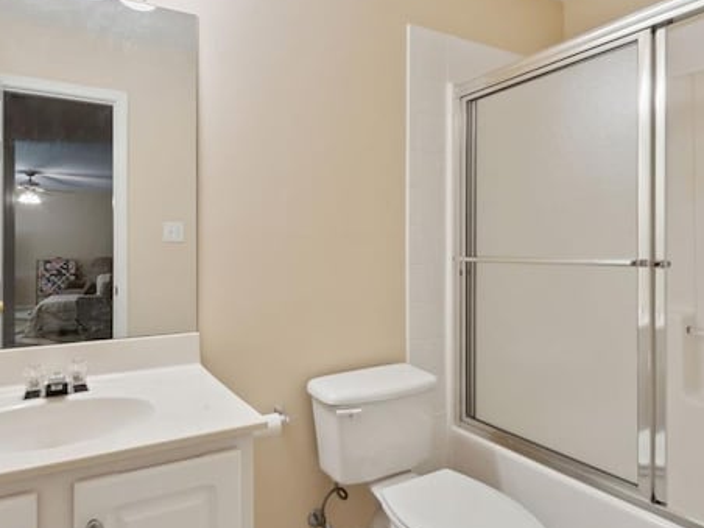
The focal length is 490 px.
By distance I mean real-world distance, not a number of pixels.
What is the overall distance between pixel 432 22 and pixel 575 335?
52.7 inches

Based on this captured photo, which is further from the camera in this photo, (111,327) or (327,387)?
(327,387)

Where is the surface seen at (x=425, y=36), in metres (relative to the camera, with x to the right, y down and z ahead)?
(0.29, -0.91, 1.98)

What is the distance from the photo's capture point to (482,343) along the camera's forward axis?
207cm

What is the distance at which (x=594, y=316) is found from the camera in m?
1.75

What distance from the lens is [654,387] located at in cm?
157

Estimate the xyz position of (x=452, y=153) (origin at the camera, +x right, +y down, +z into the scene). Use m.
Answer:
(0.41, -0.46, 2.08)

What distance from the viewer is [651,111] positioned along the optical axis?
1506 mm

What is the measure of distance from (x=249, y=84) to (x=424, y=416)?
1285mm

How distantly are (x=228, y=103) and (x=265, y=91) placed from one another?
14 centimetres

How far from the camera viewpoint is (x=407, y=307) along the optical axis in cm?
197

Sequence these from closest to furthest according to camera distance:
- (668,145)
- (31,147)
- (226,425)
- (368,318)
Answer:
(226,425) → (31,147) → (668,145) → (368,318)

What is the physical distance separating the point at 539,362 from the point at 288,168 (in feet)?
3.92

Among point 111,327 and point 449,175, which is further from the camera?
point 449,175

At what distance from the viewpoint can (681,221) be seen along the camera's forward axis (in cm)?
205

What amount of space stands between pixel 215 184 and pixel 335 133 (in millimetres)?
499

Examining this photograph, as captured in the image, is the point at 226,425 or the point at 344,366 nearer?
the point at 226,425

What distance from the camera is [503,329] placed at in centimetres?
201

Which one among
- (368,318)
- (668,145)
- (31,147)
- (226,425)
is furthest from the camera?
(368,318)

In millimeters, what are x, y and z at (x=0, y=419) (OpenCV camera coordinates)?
(-815, 361, 1069)

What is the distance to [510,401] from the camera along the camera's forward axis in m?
2.00

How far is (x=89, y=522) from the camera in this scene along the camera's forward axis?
0.86 meters

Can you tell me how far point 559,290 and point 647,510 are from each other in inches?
28.1
